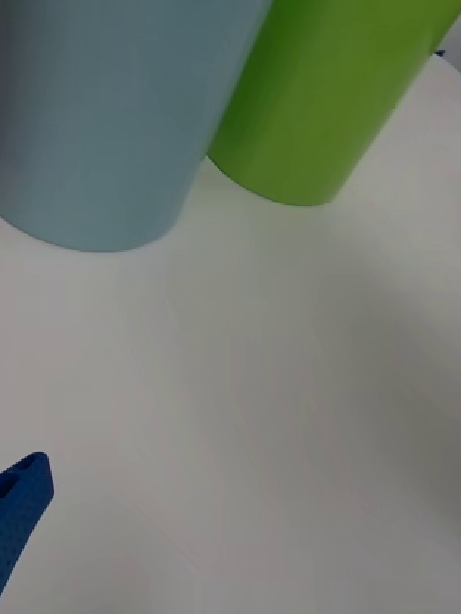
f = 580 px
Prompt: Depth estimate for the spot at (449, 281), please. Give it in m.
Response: 0.522 m

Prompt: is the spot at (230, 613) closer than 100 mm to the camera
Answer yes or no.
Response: no

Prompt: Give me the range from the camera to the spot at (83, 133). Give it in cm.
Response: 32.5 cm

